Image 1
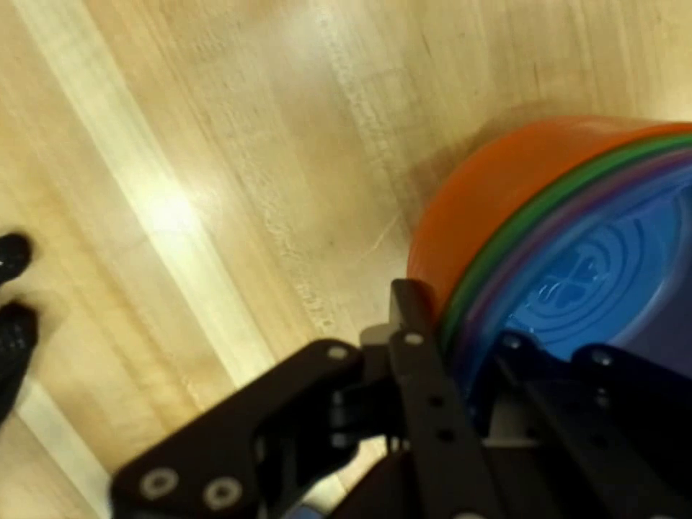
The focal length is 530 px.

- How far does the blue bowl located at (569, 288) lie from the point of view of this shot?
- approximately 0.193 meters
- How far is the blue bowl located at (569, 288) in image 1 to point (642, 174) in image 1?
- approximately 0.077 meters
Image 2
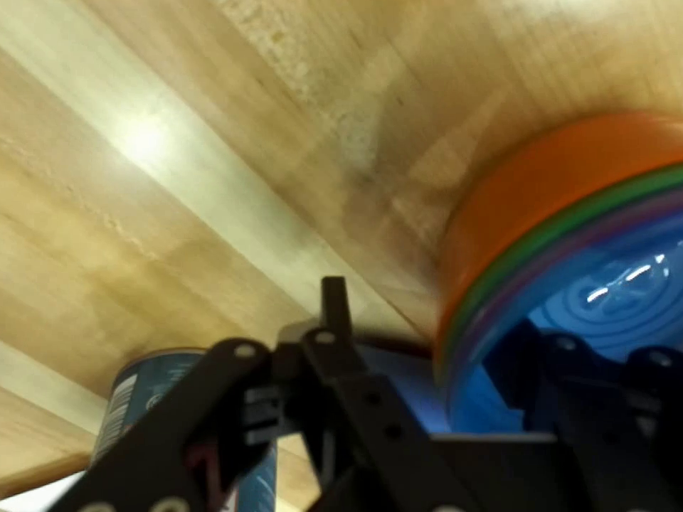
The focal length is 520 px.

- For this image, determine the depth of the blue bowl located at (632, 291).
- approximately 0.167 meters
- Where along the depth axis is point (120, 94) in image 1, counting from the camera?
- approximately 0.210 meters
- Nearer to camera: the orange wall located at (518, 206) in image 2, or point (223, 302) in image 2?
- the orange wall located at (518, 206) in image 2
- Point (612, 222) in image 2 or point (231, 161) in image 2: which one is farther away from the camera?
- point (231, 161) in image 2
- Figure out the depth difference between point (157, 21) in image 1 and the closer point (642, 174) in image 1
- approximately 0.073 meters
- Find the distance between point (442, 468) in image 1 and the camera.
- approximately 0.078 meters
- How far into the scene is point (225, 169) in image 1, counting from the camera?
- approximately 0.219 meters
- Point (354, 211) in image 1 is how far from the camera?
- approximately 0.220 meters
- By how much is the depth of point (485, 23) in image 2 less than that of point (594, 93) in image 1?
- 0.047 meters
